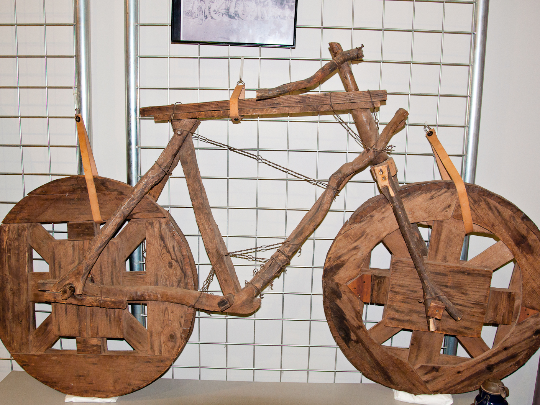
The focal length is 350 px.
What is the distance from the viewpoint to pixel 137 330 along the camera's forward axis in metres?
1.30

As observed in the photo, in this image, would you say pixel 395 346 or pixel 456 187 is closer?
pixel 456 187

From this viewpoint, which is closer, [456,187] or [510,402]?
[456,187]

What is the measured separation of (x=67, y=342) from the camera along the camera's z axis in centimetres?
143

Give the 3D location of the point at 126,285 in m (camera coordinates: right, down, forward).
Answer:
(-0.51, 0.29, 1.25)

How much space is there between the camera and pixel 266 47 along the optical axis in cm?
126

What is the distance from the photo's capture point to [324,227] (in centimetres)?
136

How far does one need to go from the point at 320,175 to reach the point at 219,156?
39cm

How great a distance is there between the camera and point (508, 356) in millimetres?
1184

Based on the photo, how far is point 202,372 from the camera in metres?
1.45

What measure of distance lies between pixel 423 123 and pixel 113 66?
1165 mm

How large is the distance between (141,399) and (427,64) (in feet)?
5.22

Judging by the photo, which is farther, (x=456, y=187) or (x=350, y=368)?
(x=350, y=368)

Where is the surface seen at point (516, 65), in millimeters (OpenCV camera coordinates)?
(883, -492, 1266)

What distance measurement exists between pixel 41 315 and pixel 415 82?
1701 mm

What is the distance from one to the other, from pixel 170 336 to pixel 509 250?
1.18 meters

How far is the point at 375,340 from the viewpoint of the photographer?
4.06 ft

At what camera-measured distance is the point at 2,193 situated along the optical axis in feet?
4.54

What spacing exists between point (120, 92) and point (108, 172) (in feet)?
1.01

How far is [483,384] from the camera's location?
111 centimetres

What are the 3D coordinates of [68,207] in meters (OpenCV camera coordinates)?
(-0.72, 0.02, 1.25)
